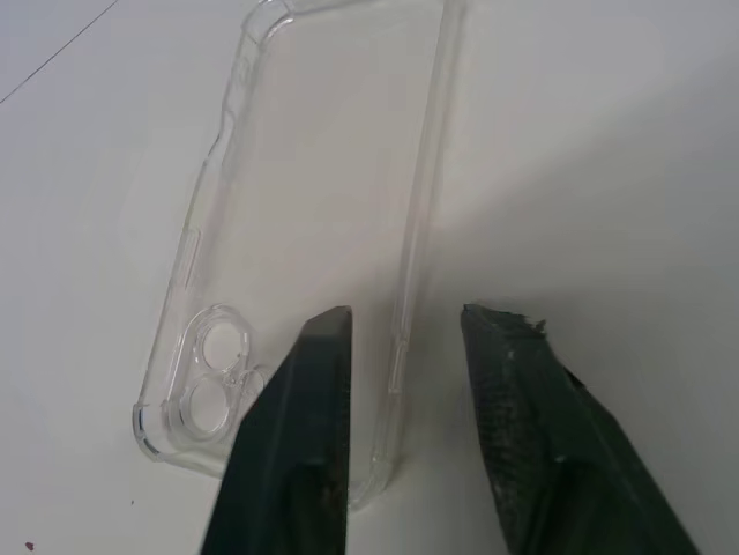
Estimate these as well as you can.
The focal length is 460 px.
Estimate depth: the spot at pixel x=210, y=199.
15.8 centimeters
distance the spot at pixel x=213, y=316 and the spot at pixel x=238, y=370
2.1 centimeters
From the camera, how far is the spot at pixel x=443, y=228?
11.7 centimeters
